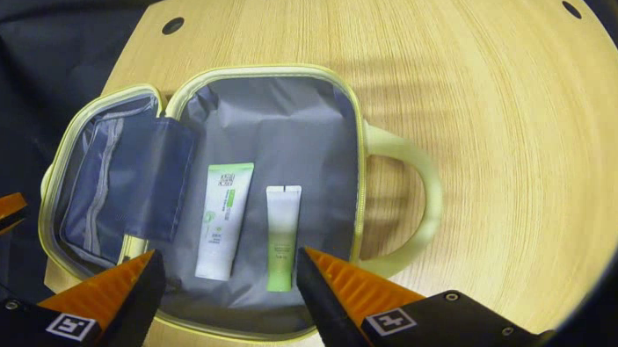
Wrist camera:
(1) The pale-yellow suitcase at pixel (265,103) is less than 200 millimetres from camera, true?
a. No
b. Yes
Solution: a
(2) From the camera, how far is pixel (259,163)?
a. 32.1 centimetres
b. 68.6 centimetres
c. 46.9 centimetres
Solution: a
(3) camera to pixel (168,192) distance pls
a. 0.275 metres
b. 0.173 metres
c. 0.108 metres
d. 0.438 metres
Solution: a
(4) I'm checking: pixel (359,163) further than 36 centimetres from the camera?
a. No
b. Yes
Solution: a
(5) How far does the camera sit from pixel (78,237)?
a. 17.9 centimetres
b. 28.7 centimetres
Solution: b
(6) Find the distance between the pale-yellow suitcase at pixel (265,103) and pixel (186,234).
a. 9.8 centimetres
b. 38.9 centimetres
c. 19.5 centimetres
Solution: c
